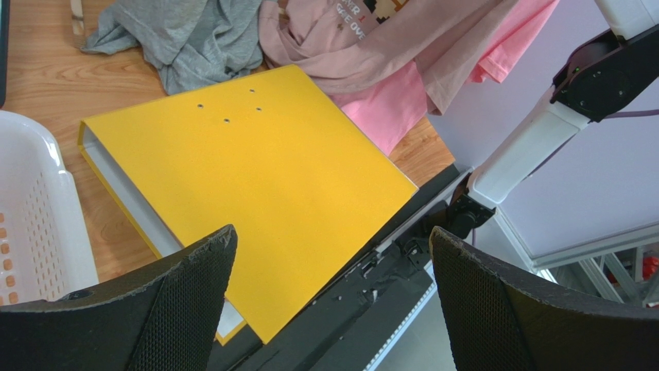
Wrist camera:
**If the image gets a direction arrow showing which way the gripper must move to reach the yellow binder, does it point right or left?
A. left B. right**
A.

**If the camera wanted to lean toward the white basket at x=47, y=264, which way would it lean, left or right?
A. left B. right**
A.

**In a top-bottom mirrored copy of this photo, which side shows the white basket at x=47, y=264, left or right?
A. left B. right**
A.

